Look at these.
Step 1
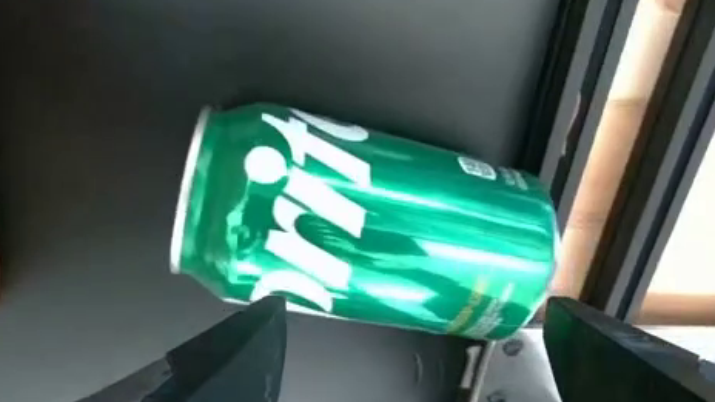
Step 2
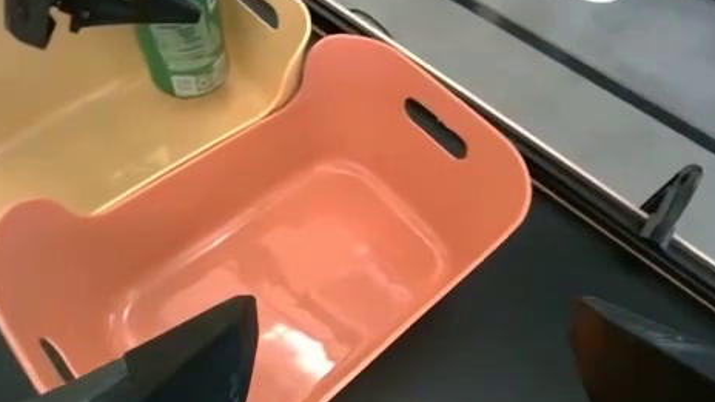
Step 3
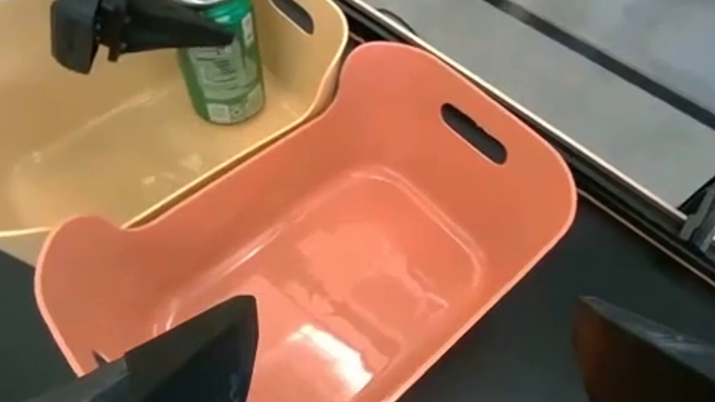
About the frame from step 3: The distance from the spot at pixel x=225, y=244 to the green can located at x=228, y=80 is 13.0 centimeters.
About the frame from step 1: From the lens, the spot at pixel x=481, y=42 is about 19.2 centimeters away.
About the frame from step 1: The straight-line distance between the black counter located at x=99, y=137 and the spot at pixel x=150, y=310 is 7.3 centimeters.
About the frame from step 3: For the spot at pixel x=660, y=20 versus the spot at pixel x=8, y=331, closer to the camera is the spot at pixel x=8, y=331.
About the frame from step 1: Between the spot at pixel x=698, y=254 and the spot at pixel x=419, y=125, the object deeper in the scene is the spot at pixel x=698, y=254.
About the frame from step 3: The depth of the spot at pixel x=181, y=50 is 38.8 centimeters.
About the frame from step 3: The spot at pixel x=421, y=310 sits 36.3 centimeters from the camera.
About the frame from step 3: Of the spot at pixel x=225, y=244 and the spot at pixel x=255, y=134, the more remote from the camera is the spot at pixel x=255, y=134.
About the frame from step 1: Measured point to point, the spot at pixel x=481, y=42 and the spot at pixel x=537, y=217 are 7.0 centimeters apart.
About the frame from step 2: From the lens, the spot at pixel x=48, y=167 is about 40.9 centimeters away.
